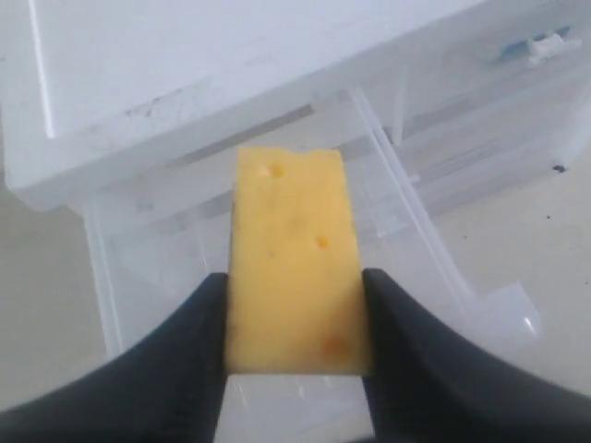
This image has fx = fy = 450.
how about the yellow sponge seen at [294, 257], is it farther than 6 in from the camera
True or false?
=> false
Give me the range from the camera to pixel [136, 235]. Roughly is fine.
=> 11 in
Looking at this photo, what's the depth of pixel [572, 225]? Roughly is fine.
=> 15 in
Hey, which is nearer the camera, pixel [304, 135] or pixel [516, 338]?
=> pixel [304, 135]
